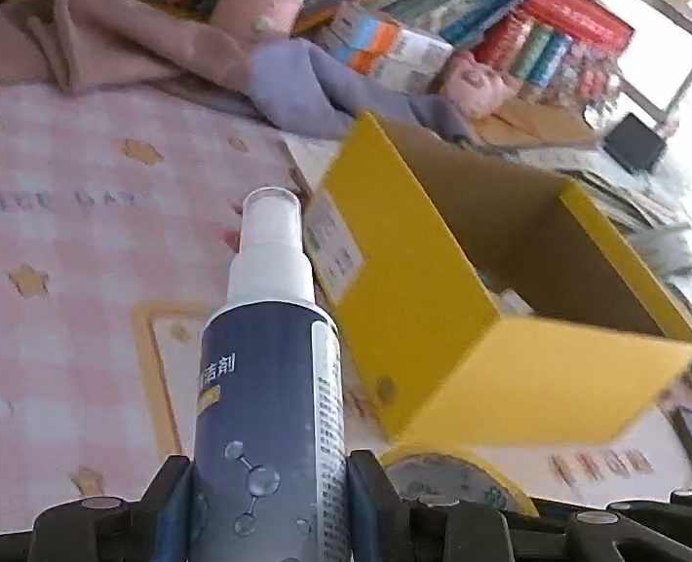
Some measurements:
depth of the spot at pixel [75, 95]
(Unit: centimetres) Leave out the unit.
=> 60.5
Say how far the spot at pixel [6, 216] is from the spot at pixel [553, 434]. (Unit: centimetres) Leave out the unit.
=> 42.1
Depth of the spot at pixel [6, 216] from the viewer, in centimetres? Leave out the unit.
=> 44.4
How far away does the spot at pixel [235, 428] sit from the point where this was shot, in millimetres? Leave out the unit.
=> 136
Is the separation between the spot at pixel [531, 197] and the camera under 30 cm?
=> no
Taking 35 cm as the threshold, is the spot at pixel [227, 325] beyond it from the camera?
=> no
